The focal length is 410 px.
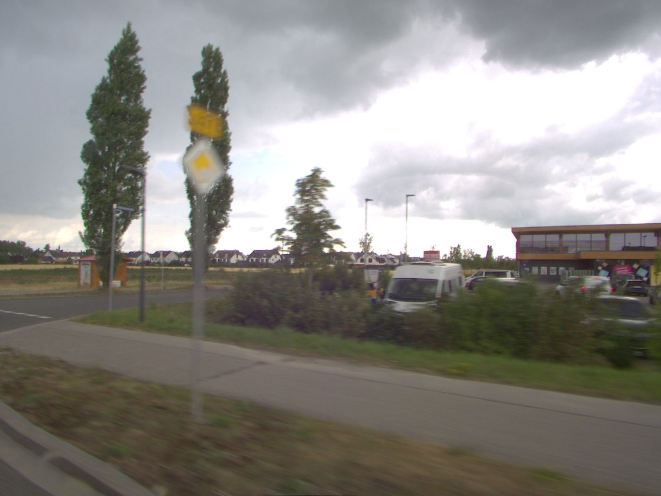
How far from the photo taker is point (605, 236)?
203 ft

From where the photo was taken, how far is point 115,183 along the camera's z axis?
2214 centimetres

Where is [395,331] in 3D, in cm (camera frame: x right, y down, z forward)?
(178, 224, 1140)

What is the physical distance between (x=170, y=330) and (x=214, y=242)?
20585mm

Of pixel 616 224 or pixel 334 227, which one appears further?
pixel 616 224

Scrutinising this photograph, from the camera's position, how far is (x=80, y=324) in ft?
35.0

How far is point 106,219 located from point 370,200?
16565mm

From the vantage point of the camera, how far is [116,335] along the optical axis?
8.98m

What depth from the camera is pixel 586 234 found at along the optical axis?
6286 centimetres

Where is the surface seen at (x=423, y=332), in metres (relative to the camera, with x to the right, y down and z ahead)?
(2.26, 2.00, 10.05)

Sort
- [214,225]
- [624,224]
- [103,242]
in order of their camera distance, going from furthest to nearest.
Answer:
[624,224]
[214,225]
[103,242]

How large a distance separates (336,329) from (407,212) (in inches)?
1006

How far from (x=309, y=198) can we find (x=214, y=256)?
1774 centimetres

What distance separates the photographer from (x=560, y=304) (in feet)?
30.3

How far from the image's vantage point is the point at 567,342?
9.24 m

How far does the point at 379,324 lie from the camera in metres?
11.6

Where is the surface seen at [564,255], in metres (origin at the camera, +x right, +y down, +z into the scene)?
(34.70, 1.08, 62.58)

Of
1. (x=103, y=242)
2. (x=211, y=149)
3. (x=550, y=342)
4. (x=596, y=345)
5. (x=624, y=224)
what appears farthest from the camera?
(x=624, y=224)

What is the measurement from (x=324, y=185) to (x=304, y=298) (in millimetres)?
3946

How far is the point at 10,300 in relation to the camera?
679 inches

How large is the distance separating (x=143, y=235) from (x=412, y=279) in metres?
9.41

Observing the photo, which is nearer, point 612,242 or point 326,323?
point 326,323

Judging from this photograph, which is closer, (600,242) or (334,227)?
(334,227)
